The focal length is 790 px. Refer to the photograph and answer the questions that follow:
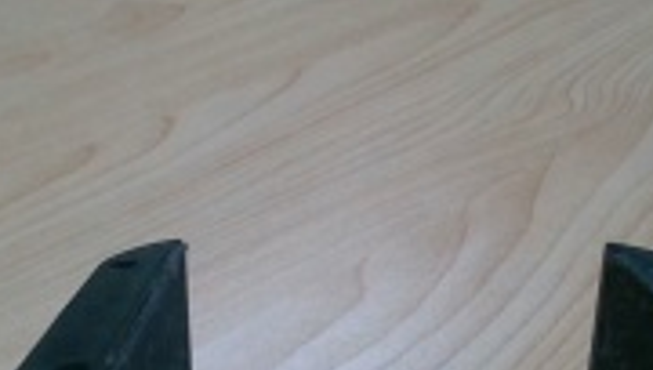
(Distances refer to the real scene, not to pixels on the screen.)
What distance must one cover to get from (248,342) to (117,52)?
15.0 cm

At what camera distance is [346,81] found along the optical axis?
34.2 centimetres

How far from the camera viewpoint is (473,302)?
0.265 meters

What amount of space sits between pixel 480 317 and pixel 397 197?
58 millimetres

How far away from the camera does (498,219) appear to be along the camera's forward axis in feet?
0.976

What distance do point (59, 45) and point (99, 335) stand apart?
27.6 cm

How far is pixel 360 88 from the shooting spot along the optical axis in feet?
1.116

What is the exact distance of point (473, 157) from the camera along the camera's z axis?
1.050 ft

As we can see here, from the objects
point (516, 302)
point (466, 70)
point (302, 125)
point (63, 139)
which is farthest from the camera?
point (466, 70)

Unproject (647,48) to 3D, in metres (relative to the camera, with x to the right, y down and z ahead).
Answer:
(0.160, -0.067, 0.403)

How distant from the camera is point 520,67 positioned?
372 millimetres

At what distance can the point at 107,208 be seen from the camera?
269mm

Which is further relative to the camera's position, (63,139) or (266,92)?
(266,92)

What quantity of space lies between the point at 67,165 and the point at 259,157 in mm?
70

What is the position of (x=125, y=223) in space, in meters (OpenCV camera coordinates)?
(-0.068, 0.013, 0.265)

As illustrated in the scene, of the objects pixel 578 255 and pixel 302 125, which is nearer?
pixel 578 255

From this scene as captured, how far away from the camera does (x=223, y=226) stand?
0.892 ft

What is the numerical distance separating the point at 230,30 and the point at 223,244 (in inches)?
4.90

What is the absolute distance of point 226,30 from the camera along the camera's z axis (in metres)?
0.354

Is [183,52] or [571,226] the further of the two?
[183,52]

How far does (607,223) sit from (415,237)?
3.15 inches

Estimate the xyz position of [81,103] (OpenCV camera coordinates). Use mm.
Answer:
(-94, -31, 305)

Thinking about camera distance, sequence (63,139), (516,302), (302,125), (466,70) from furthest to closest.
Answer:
(466,70), (302,125), (63,139), (516,302)
